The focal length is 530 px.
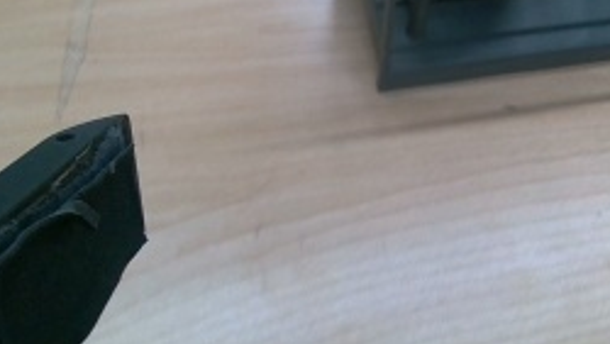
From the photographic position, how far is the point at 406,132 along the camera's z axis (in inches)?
8.99

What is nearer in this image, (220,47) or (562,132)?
(562,132)

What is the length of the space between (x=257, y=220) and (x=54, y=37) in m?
0.14

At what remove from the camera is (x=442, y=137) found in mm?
227

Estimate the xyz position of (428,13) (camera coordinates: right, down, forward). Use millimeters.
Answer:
(54, -69, 222)

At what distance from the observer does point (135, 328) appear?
0.19m

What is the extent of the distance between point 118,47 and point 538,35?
20.0 centimetres

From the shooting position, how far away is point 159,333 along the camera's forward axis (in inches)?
7.42

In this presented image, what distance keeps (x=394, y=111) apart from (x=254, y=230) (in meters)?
0.08

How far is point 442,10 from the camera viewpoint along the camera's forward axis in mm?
238

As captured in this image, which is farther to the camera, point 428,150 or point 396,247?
point 428,150

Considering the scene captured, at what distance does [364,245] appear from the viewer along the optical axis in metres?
0.20

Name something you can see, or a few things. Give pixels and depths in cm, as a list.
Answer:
- rack (584, 15): 24.0 cm

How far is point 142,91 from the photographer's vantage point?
243 mm

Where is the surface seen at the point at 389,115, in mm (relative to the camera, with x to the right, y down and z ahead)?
(38, -25, 233)

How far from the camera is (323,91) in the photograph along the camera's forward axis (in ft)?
0.79

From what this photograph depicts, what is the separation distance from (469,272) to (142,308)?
117 millimetres

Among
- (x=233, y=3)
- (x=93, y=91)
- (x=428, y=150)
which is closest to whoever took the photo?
(x=428, y=150)
